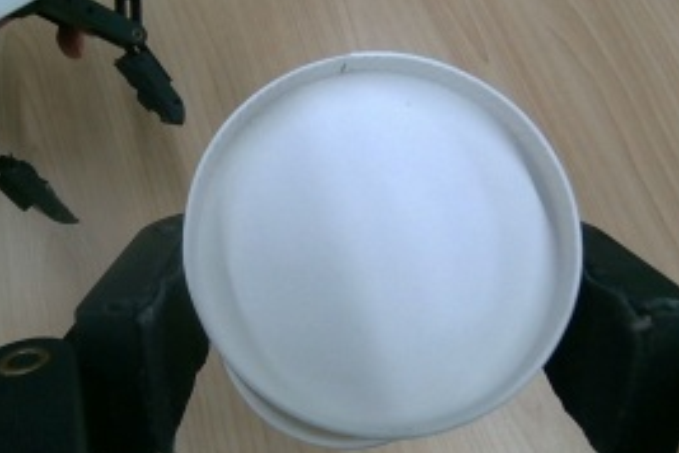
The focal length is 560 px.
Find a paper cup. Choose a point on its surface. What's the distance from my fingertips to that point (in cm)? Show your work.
Where the fingertips would meet: pixel (363, 253), depth ≈ 11.2 cm
Paper cup: pixel (385, 245), depth ≈ 7.8 cm
Ahead = object depth − fingertip depth = 7.8 − 11.2 = -3.4 cm
Right of the fingertips ≈ 0.0 cm
Down from the fingertips ≈ -0.3 cm
Straight-line distance = √(ahead² + right² + down²) = √((-3.4)² + 0.0² + (-0.3)²) = 3.4 cm
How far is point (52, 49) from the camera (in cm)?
35.7
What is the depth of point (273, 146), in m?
0.081
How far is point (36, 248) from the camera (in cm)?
32.1
